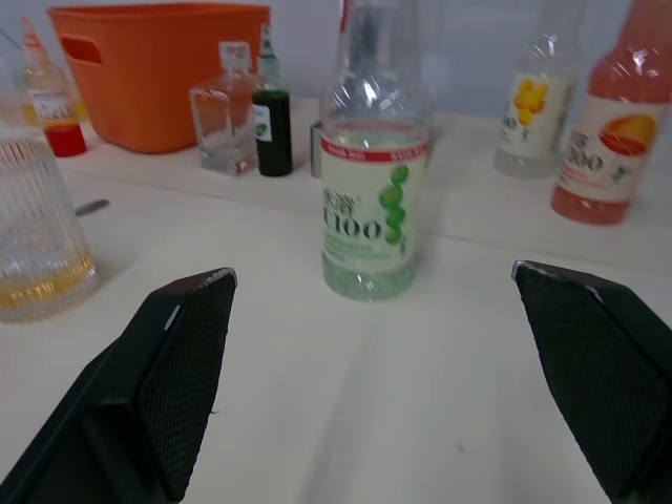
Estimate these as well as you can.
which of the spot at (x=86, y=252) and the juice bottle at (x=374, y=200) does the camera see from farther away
the spot at (x=86, y=252)
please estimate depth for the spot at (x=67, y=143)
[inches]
19.0 in
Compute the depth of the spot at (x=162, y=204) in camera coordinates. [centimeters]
38.7 cm
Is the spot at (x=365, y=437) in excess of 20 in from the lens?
no
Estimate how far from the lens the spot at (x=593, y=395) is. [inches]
2.9 in
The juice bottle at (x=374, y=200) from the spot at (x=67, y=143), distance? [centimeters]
43.2 cm
